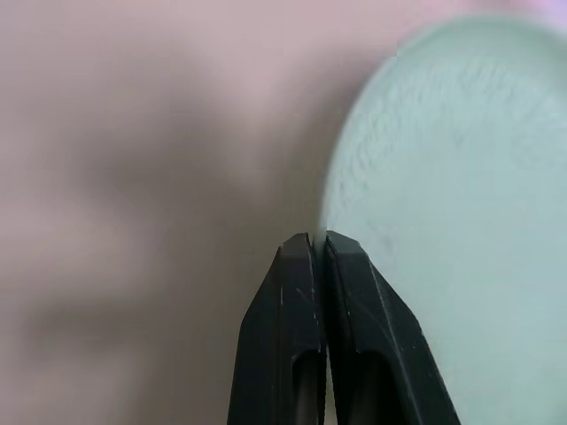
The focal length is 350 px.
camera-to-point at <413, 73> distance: 5.2 inches
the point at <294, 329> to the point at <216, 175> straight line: 3.0 inches
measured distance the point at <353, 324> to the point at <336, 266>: 0.6 inches
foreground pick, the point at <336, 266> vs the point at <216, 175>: The point at <336, 266>
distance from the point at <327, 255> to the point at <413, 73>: 3.4 inches
